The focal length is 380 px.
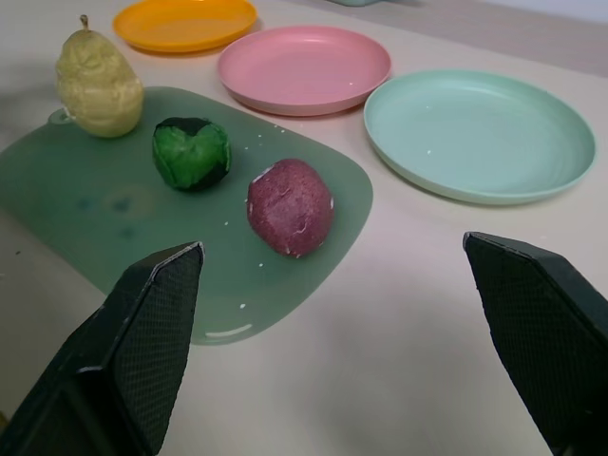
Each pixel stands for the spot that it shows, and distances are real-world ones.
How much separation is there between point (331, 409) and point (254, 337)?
5.7 centimetres

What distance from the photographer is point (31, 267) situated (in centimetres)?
25.1

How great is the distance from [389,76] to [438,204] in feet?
0.579

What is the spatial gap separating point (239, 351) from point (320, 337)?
0.151 feet

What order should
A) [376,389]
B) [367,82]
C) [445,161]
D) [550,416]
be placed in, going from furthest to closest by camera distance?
[367,82] > [445,161] > [376,389] > [550,416]

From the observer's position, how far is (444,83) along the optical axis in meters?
0.387

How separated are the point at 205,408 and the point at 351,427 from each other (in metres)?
0.074

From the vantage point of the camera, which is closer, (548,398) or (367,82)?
(548,398)

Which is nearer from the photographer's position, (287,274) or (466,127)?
(287,274)

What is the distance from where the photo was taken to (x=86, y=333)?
0.196 ft

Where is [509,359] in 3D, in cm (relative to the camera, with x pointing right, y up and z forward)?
(4.5, -2.8, 8.0)

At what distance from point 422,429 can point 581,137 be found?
0.278 metres

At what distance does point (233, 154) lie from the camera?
326 millimetres

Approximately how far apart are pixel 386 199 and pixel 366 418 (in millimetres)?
159

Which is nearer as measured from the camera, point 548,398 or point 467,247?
point 548,398

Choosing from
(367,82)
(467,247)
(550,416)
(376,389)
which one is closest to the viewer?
(550,416)

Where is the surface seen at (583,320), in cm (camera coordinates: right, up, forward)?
(4.6, -1.5, 6.0)

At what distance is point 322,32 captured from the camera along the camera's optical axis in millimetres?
472

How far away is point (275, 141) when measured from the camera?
33.9cm

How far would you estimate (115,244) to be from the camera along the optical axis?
10.27 inches

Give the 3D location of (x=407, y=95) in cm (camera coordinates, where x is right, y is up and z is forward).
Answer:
(10.9, 13.5, 38.0)

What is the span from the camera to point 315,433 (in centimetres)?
18.2

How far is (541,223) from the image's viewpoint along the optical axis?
0.271 meters
